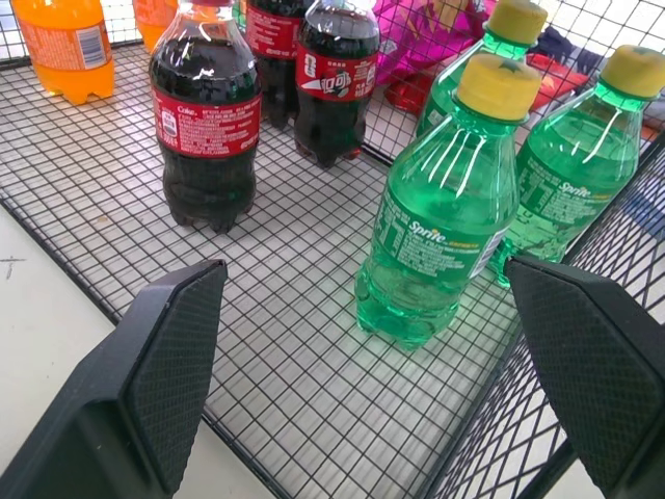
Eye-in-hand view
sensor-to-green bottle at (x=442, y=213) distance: 6.9in
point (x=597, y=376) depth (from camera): 2.7in
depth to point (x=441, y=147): 6.7in
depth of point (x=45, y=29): 12.3in
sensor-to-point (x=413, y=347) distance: 9.8in
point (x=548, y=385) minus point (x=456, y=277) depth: -4.6in
